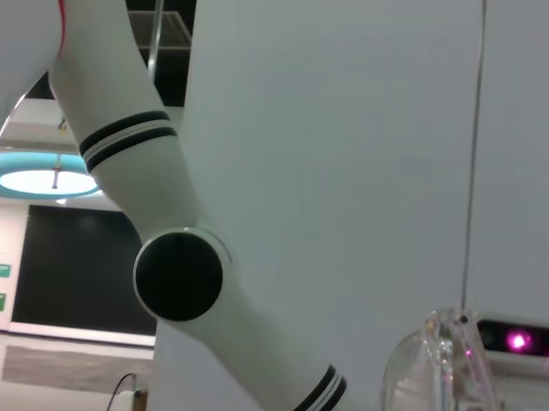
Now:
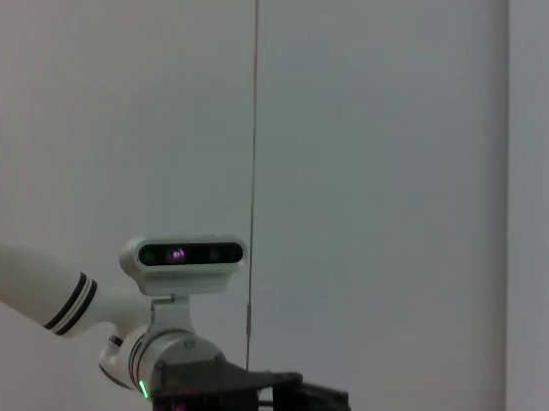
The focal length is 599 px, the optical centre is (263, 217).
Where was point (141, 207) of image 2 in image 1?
[337, 285]
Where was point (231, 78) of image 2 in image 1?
[445, 148]
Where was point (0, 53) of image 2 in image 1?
[212, 125]
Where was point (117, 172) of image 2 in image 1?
[314, 245]
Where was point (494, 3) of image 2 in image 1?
out of view
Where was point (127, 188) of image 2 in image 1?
[324, 262]
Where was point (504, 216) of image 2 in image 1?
out of view
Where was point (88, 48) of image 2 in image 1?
[295, 119]
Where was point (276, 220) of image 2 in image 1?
[495, 311]
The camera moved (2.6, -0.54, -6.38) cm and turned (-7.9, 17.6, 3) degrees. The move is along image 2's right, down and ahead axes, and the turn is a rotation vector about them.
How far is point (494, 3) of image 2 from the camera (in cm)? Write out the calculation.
In image 1: out of view, so can't triangulate
Estimated depth: about 80.5 cm
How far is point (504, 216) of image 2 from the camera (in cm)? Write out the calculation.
In image 1: out of view, so can't triangulate
Estimated depth: about 81.2 cm
